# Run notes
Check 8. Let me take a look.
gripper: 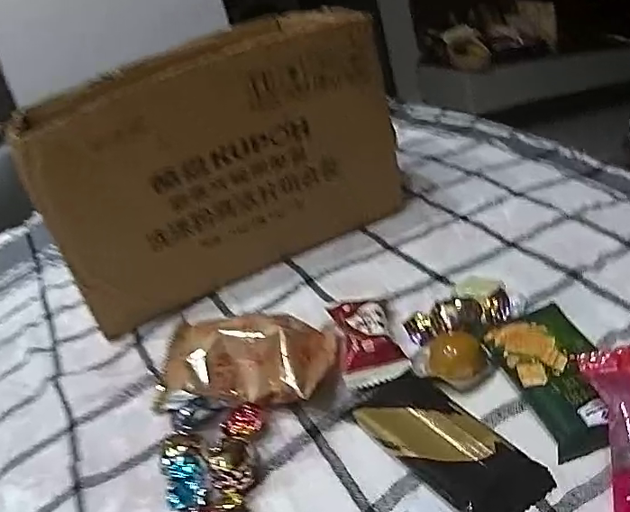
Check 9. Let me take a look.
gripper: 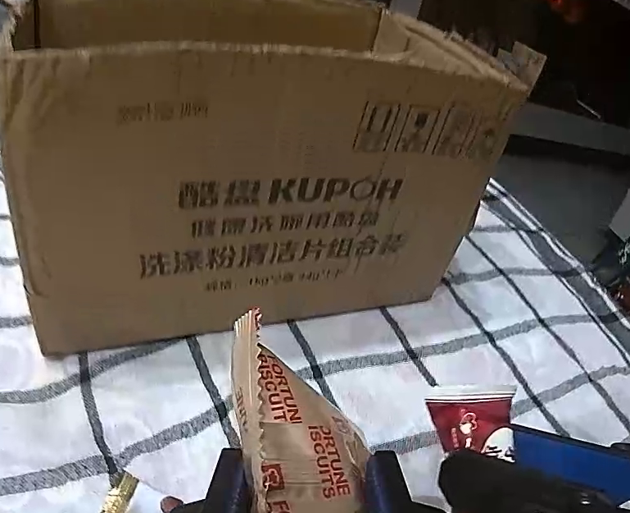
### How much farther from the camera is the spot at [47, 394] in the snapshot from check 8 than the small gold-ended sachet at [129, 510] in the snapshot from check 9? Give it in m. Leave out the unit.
0.150

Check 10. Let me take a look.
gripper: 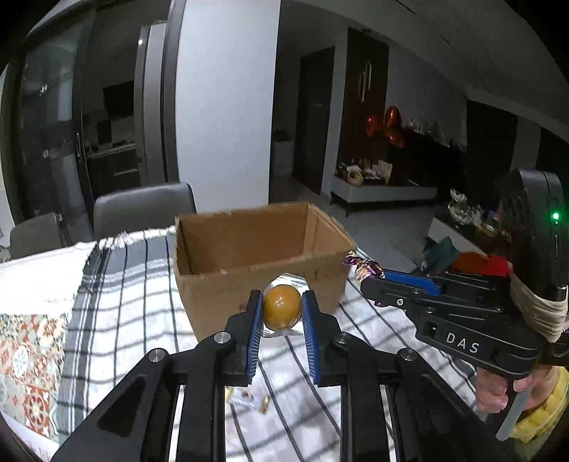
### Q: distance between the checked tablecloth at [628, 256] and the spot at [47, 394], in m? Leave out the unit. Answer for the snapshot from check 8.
0.380

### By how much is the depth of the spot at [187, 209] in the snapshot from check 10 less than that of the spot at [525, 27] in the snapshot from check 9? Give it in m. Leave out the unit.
1.754

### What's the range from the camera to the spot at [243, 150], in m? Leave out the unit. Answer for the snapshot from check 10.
1.281

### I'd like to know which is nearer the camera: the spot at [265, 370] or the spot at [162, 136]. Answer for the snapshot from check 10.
spot at [265, 370]

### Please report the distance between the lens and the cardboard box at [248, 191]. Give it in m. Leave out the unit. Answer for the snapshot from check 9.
0.206

